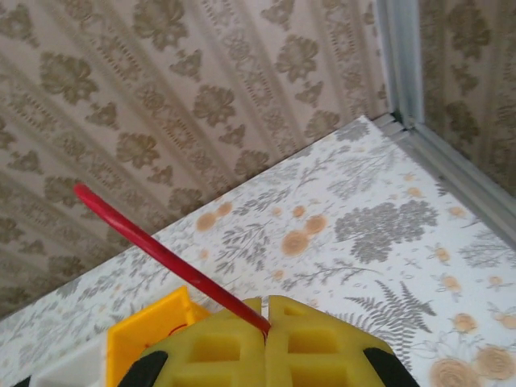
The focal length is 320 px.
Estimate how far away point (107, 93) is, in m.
0.427
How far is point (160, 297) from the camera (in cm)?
50.4
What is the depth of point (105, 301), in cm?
54.7
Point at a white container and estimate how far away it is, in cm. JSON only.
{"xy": [81, 368], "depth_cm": 42.2}
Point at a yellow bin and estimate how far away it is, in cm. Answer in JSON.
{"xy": [172, 314], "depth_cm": 41.2}
